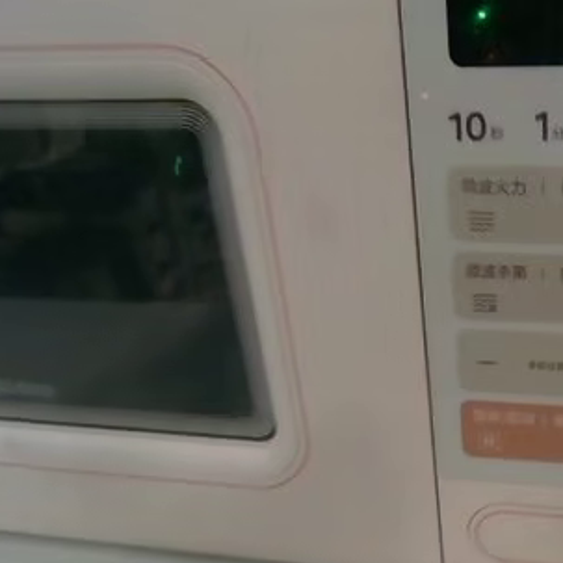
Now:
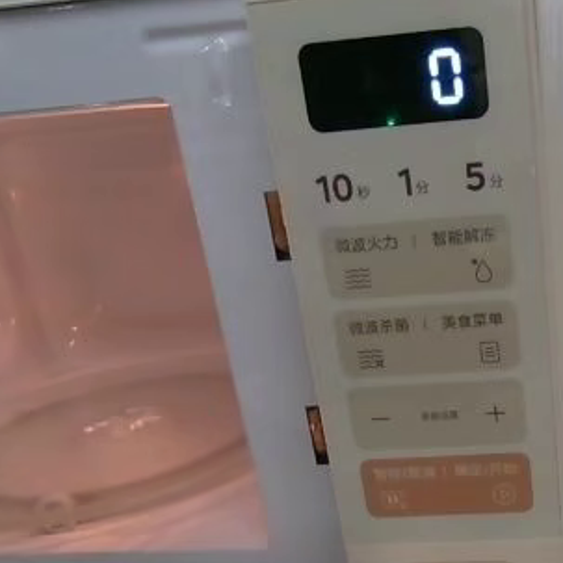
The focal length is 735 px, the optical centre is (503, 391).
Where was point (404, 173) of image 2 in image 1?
[541, 117]
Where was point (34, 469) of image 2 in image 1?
hidden
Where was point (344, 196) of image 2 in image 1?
[477, 135]
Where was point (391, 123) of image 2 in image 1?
[534, 63]
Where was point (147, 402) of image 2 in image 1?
hidden
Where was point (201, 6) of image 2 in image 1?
out of view
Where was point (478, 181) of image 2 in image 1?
out of view
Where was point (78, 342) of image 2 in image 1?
hidden
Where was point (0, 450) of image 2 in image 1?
hidden
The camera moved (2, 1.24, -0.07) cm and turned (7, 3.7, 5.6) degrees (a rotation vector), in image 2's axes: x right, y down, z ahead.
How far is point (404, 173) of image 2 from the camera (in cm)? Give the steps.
Same point in image 1: (541, 117)
Lens distortion: small
Corrected for the turn = (541, 117) rotated by (-7, -3.7, -5.6) degrees = (471, 215)
Shift in x = 471 − 404 = 67 px
Pixels from centre = 471 − 503 = -32 px
Depth = (focal length × move right − pixels from centre × move ahead) ÷ shift = (735 × 2 − (-32) × (-0.07)) ÷ 67 = (1470 − 2.24) ÷ 67 = 1467.76 ÷ 67 = 21.9 cm
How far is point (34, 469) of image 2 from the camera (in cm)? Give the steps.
Same point in image 1: hidden, so can't triangulate
Estimated depth ≈ 39.0 cm
